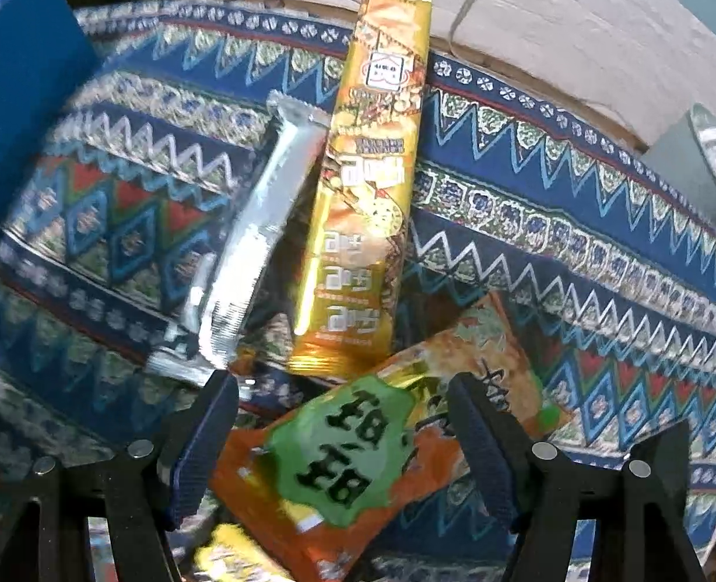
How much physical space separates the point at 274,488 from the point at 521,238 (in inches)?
6.84

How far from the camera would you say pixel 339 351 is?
0.148 m

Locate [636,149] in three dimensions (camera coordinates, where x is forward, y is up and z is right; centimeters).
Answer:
(65.4, 35.1, 70.7)

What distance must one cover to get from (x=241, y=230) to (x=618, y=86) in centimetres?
84.0

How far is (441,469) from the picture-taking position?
13.1 cm

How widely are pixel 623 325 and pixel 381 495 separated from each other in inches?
7.24

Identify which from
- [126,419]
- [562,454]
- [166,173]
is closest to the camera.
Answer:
[562,454]

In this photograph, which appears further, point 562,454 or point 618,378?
point 618,378

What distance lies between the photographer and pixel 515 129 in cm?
18.4

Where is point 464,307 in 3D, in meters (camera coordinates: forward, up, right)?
(0.181, -0.009, 0.056)

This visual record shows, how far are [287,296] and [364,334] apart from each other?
47 mm

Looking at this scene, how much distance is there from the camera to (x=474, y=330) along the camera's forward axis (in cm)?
14.9

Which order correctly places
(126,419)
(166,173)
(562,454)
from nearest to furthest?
1. (562,454)
2. (126,419)
3. (166,173)

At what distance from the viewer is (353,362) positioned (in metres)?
0.149

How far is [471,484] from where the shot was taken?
0.534 ft

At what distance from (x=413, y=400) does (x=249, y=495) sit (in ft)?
0.229

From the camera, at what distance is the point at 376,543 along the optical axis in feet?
0.486

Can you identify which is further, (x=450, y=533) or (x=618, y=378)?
(x=618, y=378)

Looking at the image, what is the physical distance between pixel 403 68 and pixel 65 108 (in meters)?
0.247

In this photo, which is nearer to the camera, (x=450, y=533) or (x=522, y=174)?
(x=450, y=533)

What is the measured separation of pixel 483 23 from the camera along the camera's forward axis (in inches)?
22.03

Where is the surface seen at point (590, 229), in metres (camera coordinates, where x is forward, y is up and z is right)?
(0.187, 0.037, 0.144)

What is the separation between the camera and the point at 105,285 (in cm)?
15.5
